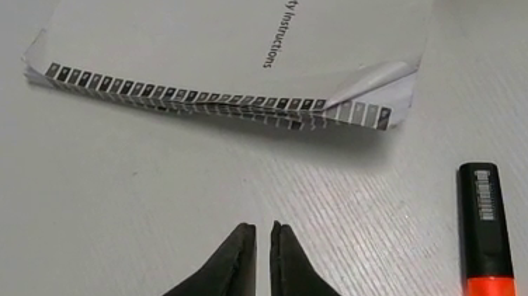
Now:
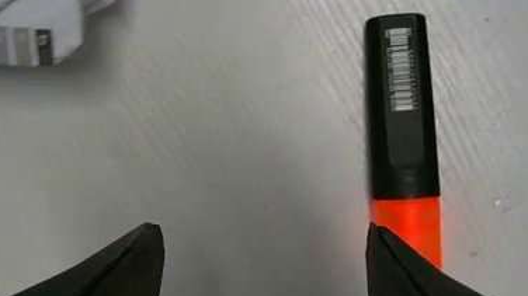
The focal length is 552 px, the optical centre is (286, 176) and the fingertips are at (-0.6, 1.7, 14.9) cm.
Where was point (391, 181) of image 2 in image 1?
[479, 265]
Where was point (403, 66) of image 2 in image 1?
[486, 193]
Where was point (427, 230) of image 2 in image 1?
out of view
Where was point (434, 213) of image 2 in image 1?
[511, 290]
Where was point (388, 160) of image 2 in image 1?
[477, 250]
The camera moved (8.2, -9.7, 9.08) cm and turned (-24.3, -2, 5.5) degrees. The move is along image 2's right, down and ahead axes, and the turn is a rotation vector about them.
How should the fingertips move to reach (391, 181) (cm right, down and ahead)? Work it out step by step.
In image 1: (479, 265)
Lens distortion: small
Without the rotation = (479, 265) rotated by (24.3, 2, -5.5) degrees = (504, 5)
Shift in y = 5 − 181 = -176 px
Pixels from centre = 5 − 176 = -171 px
Depth = (focal length × move down − pixels from centre × move ahead) ÷ shift = (552 × (-9.7) − (-171) × 9.08) ÷ (-176) = (-5354.4 − (-1552.68)) ÷ (-176) = -3801.72 ÷ (-176) = 21.6 cm
Right of the camera = (x − centre x) × depth ÷ focal length = (391 − 286) × 21.6 ÷ 552 = 4.1 cm
Down from the camera = (y − centre y) × depth ÷ focal length = (181 − 176) × 21.6 ÷ 552 = 0.2 cm
From the fingertips = (right, down, depth) − fingertips = (4.1, 0.2, 21.6) − (-0.6, 1.7, 14.9) = (4.7, -1.5, 6.7) cm
If I closed now, would that point be between the fingertips? no
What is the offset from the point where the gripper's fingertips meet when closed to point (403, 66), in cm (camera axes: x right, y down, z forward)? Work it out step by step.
In image 1: (486, 193)
Lens distortion: small
Without the rotation = (486, 193) rotated by (24.3, 2, -5.5) degrees = (516, -78)
Shift in y = -78 − 66 = -144 px
Pixels from centre = -78 − 176 = -254 px
Depth = (focal length × move down − pixels from centre × move ahead) ÷ shift = (552 × (-9.7) − (-254) × 9.08) ÷ (-144) = (-5354.4 − (-2306.32)) ÷ (-144) = -3048.08 ÷ (-144) = 21.2 cm
Right of the camera = (x − centre x) × depth ÷ focal length = (403 − 286) × 21.2 ÷ 552 = 4.5 cm
Down from the camera = (y − centre y) × depth ÷ focal length = (66 − 176) × 21.2 ÷ 552 = -4.2 cm
From the fingertips = (right, down, depth) − fingertips = (4.5, -4.2, 21.2) − (-0.6, 1.7, 14.9) = (5.1, -5.9, 6.3) cm
If I closed now, would that point be between the fingertips? no
